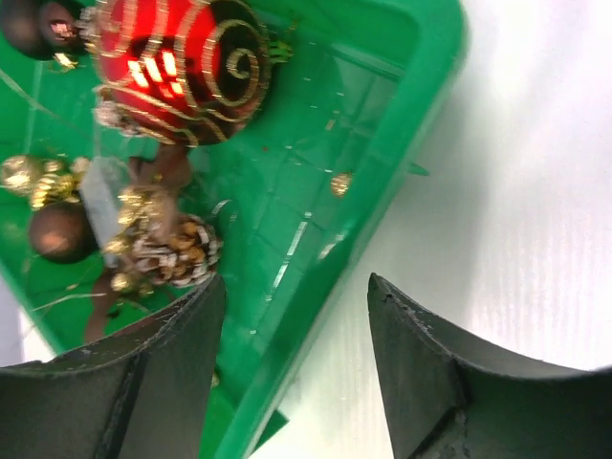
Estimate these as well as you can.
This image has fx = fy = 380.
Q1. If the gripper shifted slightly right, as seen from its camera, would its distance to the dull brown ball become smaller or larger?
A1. larger

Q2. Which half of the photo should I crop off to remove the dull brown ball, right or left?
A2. left

